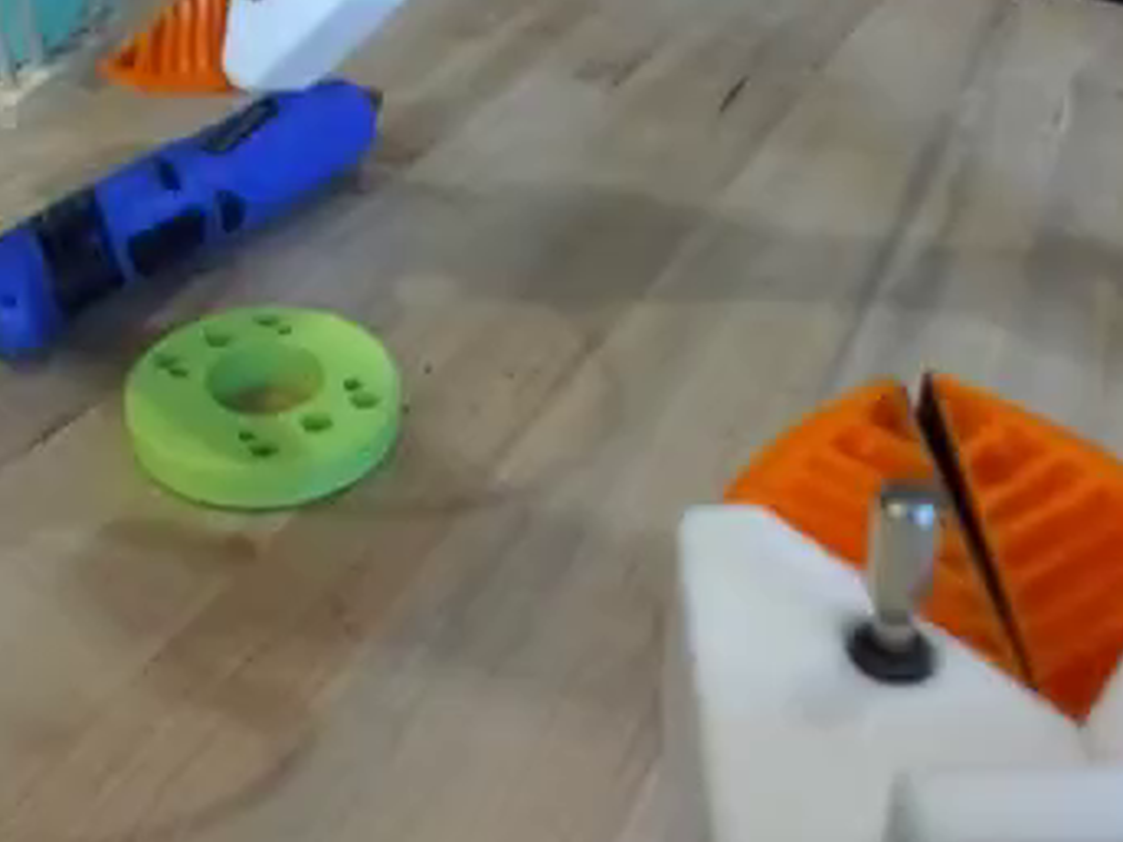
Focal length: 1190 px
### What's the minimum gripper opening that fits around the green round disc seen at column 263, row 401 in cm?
8.7

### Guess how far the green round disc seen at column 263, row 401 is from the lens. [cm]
41.2

